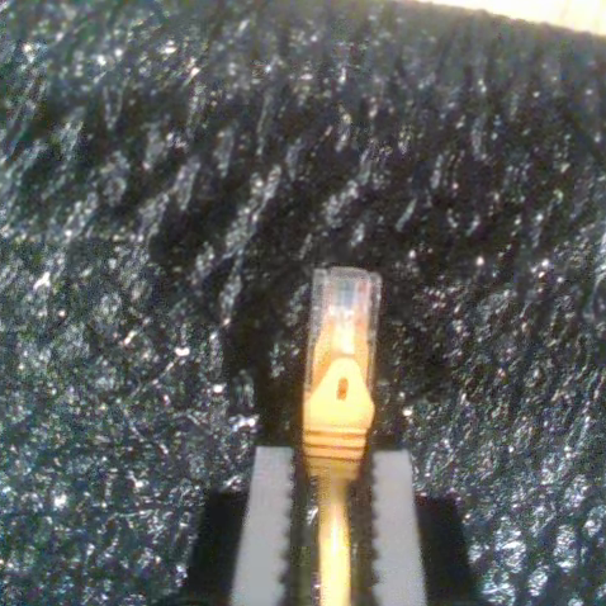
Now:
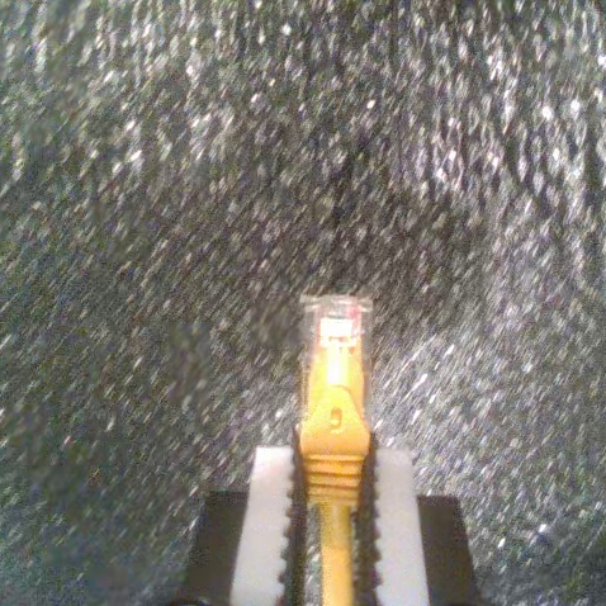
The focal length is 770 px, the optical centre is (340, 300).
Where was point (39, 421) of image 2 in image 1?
out of view
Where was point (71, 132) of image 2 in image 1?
out of view
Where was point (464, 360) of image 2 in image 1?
out of view
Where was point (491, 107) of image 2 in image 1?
out of view
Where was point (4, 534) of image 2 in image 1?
out of view
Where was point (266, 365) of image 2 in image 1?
out of view
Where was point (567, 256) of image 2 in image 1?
out of view
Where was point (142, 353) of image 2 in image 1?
out of view
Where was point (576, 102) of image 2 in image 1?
out of view
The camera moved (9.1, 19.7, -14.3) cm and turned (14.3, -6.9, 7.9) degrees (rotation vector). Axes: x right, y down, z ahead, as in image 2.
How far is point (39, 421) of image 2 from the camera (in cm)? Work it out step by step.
In image 1: out of view, so can't triangulate
Depth by eye ≈ 31.9 cm
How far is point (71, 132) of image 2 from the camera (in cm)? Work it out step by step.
In image 1: out of view, so can't triangulate
Depth by eye ≈ 29.9 cm
